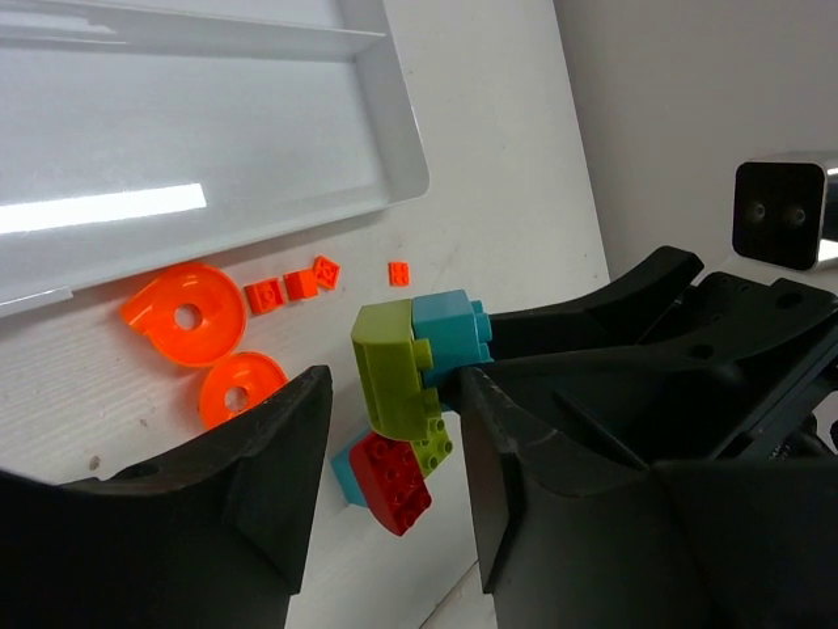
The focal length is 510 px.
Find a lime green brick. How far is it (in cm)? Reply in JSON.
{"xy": [390, 359], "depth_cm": 14.8}
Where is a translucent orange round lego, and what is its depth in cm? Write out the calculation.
Pixel: (249, 374)
Edges: (199, 404), (275, 363)
Apparent size = √((275 − 199)² + (404 − 363)²) = 86 px
Physical size ≈ 4.2 cm
Depth = focal length × physical size / apparent size = 510 × 4.2 / 86 = 24.9 cm
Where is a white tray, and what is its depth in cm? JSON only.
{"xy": [176, 136], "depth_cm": 24.7}
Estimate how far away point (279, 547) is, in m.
0.097
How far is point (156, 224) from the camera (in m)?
0.238
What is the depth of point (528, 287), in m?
0.488
